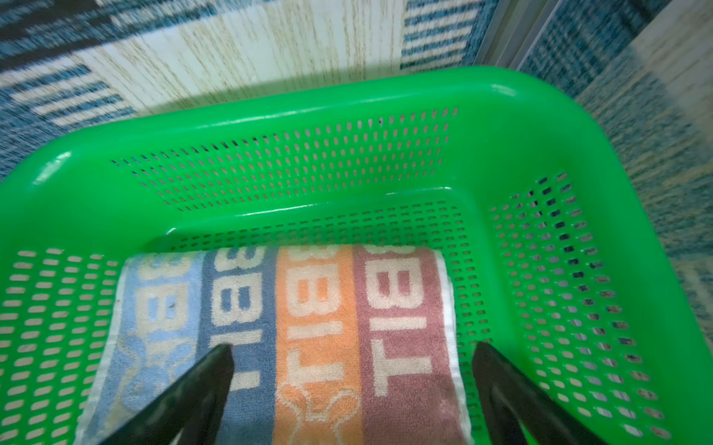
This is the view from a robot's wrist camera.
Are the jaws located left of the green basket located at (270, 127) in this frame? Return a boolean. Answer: false
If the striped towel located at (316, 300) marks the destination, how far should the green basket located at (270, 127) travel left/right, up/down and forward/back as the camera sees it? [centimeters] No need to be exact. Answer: right 3 centimetres, down 11 centimetres and forward 2 centimetres
